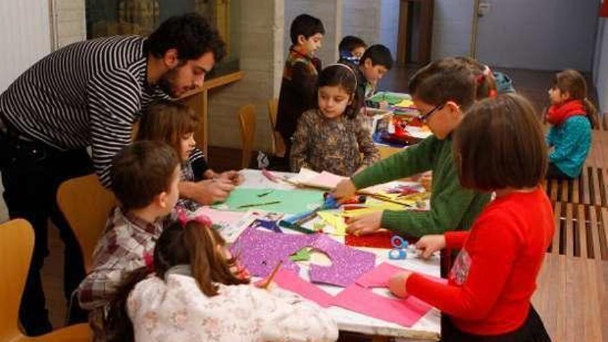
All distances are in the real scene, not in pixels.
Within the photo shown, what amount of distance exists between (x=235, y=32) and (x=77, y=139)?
331 cm

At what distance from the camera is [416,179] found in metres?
2.85

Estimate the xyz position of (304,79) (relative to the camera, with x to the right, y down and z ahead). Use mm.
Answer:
(2, -555, 4195)

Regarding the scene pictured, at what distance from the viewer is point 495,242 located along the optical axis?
1.60 meters

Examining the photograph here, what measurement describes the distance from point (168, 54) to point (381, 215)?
2.92 ft

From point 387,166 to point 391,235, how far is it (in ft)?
1.33

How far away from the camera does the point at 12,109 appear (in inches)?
96.4

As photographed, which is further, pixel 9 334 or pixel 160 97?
pixel 160 97

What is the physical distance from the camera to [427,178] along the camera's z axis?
2766mm

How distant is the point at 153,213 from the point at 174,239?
516mm

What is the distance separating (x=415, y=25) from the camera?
1146 centimetres

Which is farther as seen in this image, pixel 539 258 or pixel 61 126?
pixel 61 126

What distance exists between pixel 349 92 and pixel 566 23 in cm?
921

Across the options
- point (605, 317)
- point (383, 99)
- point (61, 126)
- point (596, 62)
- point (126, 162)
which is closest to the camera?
point (126, 162)

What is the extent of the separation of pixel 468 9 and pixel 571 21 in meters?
1.68

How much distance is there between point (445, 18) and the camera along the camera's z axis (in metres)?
11.3

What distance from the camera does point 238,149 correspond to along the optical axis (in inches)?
229

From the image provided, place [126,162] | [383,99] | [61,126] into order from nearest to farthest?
[126,162] → [61,126] → [383,99]

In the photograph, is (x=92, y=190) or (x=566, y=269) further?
(x=566, y=269)

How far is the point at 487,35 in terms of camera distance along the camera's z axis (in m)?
11.5

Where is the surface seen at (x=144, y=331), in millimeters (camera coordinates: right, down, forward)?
(-333, 335, 1434)

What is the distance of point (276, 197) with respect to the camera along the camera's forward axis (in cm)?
256

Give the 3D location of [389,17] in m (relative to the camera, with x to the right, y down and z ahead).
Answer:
(1.41, -2.54, 11.41)
